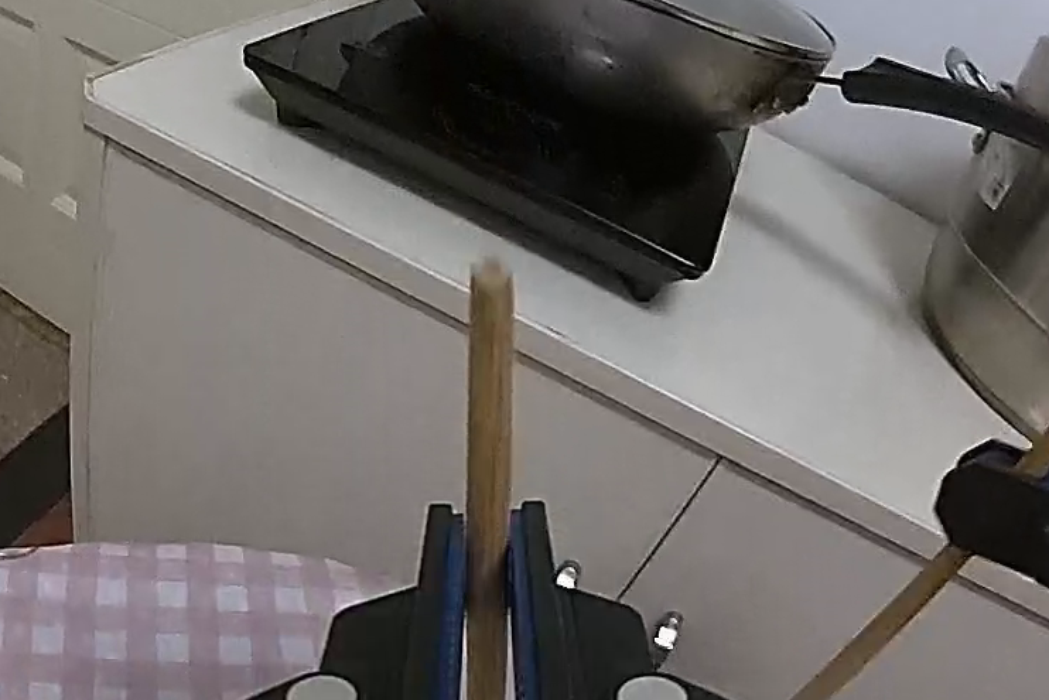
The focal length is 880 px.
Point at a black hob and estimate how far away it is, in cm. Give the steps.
Pixel: (624, 201)
Opposite edges: (257, 41), (722, 226)
Apparent size = √((722 - 257)² + (226 - 41)²) = 500 px
True size ≈ 28.1 cm
Distance = focal length · true size / apparent size = 880 · 28.1 / 500 = 49.5 cm
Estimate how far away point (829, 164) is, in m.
0.81
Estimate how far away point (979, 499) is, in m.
0.14
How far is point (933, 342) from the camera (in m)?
0.57
